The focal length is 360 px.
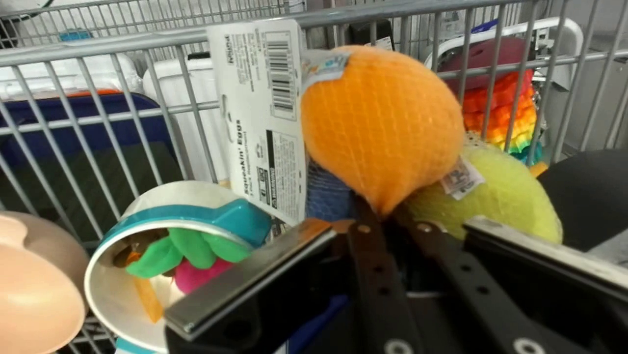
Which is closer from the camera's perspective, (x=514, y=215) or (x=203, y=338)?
(x=203, y=338)

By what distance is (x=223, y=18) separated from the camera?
83.9 centimetres

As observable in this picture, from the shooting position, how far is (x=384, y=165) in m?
0.141

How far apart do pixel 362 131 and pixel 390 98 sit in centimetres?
1.6

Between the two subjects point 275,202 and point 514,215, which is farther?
point 275,202

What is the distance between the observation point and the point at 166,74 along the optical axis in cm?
64.3

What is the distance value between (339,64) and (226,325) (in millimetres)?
108

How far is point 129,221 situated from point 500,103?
622mm

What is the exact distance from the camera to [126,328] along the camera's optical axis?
0.860 feet

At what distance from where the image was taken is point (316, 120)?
15.0cm

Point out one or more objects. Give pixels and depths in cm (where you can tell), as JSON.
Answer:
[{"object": "yellow-green ball", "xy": [500, 191], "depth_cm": 15.1}, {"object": "mostly hidden blue ball", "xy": [328, 196]}, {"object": "orange ball", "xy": [385, 118], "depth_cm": 13.9}]

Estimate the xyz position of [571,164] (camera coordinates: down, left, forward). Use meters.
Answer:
(-0.009, -0.190, 0.265)

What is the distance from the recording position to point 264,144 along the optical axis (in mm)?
196

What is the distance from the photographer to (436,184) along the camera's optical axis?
0.510ft

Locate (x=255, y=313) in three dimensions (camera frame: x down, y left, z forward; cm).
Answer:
(3.4, 1.4, 8.9)

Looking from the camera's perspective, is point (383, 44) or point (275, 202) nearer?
point (275, 202)

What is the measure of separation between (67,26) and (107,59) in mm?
358

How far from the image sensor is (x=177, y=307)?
8.9 cm
